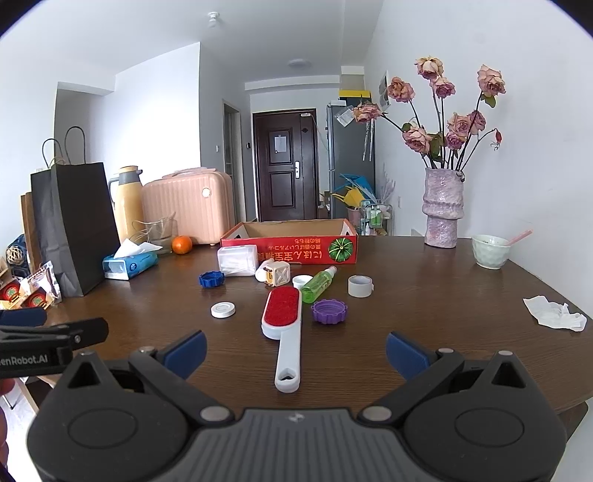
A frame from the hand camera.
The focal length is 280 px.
- If the green bottle at [315, 287] tows the white lid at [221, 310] behind it, which way is the pair heading in the image, left or right?
A: right
B: left
- A: right
- Suppose this photo were printed on window glass so it reads correctly from indoors. Seen from indoors, is the green bottle at [315, 287] to the right or left of the white lid?
A: left
B: right
- B: right
